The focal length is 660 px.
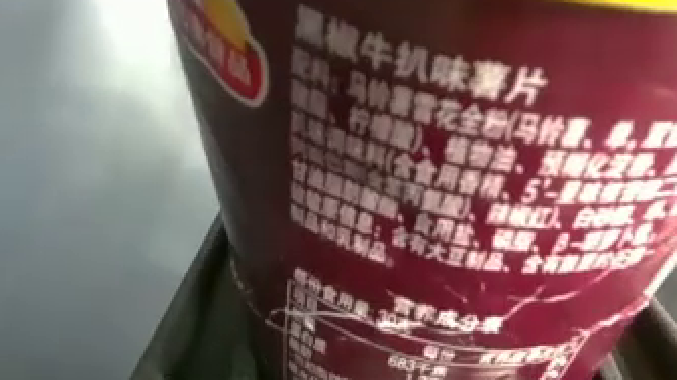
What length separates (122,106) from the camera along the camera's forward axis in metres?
0.300

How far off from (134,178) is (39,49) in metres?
0.094

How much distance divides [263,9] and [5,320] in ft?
0.723

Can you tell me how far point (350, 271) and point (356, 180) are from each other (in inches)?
0.42

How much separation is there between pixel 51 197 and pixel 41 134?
0.035 metres

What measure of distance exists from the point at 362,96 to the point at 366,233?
0.013 m

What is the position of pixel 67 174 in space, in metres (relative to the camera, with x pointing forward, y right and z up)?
(0.271, -0.110, 0.006)

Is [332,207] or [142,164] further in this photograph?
[142,164]

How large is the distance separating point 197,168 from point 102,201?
0.133 ft

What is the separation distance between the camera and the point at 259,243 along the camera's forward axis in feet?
0.218

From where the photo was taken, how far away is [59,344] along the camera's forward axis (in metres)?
0.226

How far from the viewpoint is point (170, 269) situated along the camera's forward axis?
0.250m

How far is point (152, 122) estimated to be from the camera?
296mm

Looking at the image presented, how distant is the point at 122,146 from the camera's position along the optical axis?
0.935 feet

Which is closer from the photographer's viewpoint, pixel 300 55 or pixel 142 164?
pixel 300 55

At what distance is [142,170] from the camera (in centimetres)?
27.8

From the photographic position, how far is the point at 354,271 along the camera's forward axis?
0.060 meters

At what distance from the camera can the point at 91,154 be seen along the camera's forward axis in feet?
0.916

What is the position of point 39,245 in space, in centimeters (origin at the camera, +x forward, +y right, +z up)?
(24.9, -11.2, -2.1)

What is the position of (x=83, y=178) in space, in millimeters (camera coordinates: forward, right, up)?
(271, -104, 4)
